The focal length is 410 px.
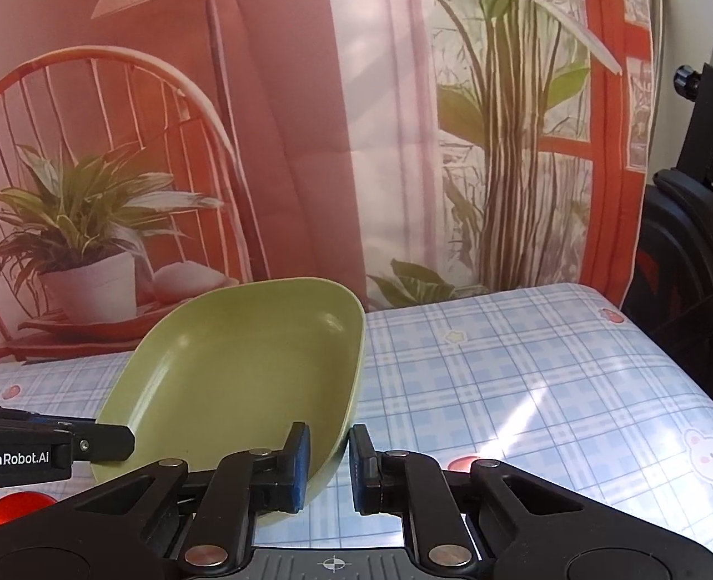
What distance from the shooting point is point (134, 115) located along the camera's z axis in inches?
13.96

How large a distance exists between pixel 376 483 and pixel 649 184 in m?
0.714

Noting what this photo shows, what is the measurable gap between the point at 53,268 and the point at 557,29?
0.653 m

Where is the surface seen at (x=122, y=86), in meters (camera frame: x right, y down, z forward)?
(-0.229, -0.214, 0.335)

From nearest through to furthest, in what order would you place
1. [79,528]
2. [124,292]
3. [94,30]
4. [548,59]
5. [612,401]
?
[79,528]
[612,401]
[94,30]
[548,59]
[124,292]

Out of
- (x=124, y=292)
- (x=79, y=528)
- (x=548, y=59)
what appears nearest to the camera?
(x=79, y=528)

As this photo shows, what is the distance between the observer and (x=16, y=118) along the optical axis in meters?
0.317

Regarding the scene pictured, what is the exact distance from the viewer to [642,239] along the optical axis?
1.903 feet

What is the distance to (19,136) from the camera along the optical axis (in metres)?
0.329

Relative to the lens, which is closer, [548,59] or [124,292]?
[548,59]

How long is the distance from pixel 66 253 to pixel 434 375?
43.8 cm

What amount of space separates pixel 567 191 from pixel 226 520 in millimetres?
504

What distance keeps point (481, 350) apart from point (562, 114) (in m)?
0.298

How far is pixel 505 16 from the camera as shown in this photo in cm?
34.6

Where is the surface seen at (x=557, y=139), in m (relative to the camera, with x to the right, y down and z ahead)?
(0.233, -0.179, 0.419)

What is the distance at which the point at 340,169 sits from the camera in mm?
427

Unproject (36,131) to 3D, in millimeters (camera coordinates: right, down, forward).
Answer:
(-345, -189, 332)

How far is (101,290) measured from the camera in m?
0.445

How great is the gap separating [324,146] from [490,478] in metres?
0.387

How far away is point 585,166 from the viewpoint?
0.434 metres

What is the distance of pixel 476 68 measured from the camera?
37.8 cm

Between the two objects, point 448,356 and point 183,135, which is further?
point 183,135
